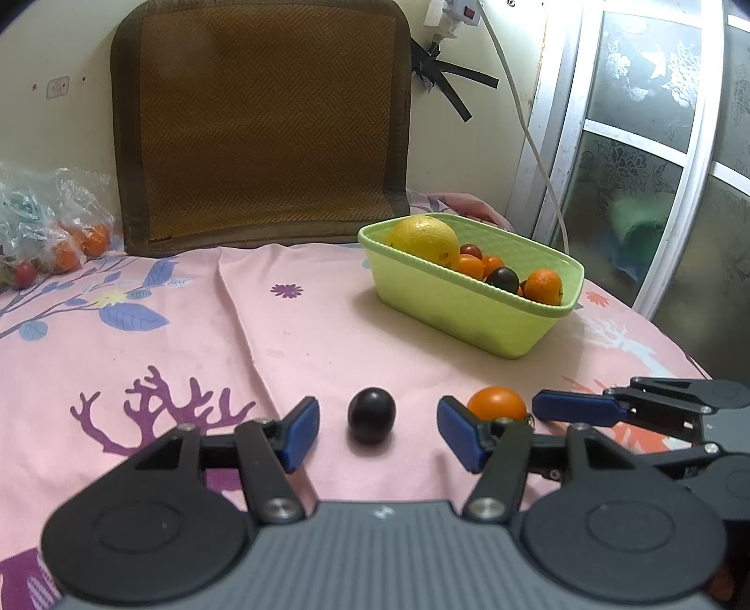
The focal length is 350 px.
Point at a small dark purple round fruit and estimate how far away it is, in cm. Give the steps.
Pixel: (372, 415)
Opposite edges: (347, 417), (395, 417)
Size in pixels = 395 - 347 = 48 px
Real size ≈ 2.2 cm
Distance = focal length × real size / size in pixels = 350 × 2.2 / 48 = 16.0 cm
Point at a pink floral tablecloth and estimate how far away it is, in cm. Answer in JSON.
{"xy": [291, 338], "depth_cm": 21.9}
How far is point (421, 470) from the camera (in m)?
0.15
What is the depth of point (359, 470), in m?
0.14
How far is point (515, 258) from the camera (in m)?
0.34
